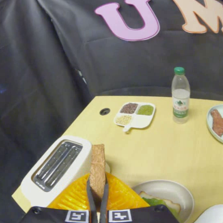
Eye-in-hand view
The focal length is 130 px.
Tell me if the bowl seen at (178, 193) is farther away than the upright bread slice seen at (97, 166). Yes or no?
Yes.
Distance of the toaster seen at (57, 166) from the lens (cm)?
26.2 cm.
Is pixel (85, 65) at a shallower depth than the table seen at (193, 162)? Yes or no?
No.
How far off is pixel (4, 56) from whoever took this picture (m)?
0.506 m.
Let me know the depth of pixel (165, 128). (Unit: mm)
465 mm.
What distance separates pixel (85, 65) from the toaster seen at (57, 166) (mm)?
700 mm.
